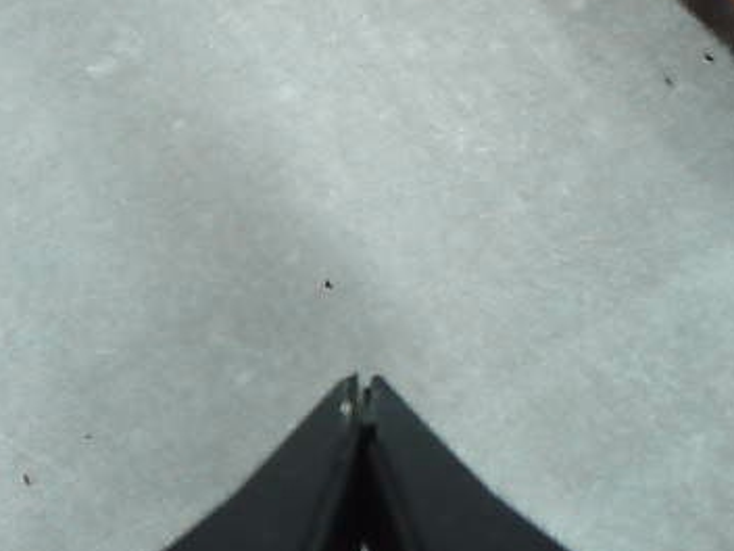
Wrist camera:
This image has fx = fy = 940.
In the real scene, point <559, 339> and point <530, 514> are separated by seven centimetres, point to point.
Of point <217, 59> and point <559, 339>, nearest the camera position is point <559, 339>.
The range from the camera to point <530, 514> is thirty-eight centimetres.
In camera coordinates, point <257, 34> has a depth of forty-eight centimetres.
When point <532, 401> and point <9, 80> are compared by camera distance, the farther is point <9, 80>.
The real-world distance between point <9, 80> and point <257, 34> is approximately thirteen centimetres.
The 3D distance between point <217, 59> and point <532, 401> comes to twenty-three centimetres.
